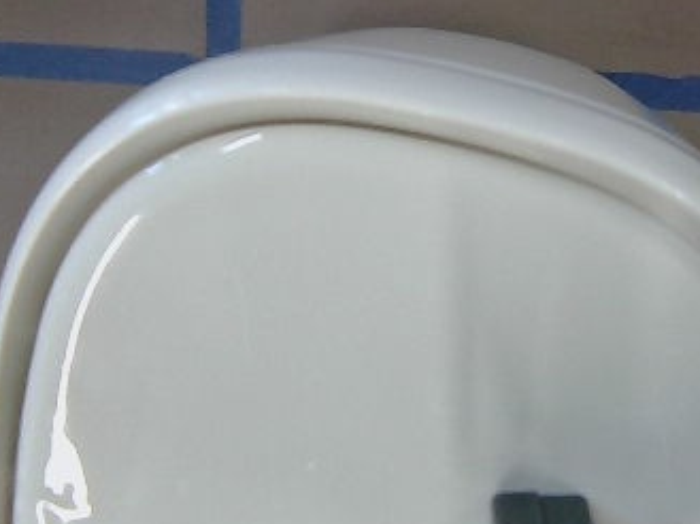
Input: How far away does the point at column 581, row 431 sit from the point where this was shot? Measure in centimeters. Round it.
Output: roughly 15 cm
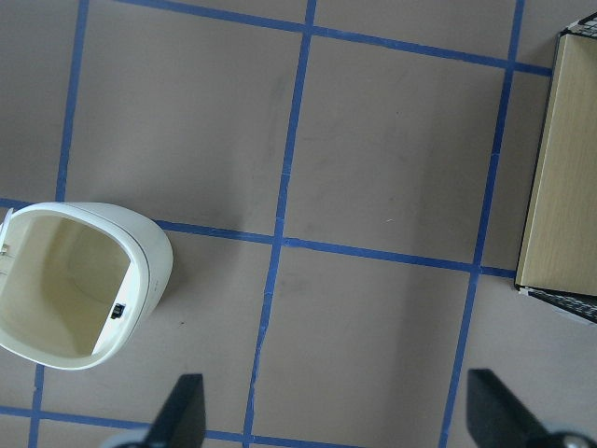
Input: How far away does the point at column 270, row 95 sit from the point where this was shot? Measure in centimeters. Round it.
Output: roughly 48 cm
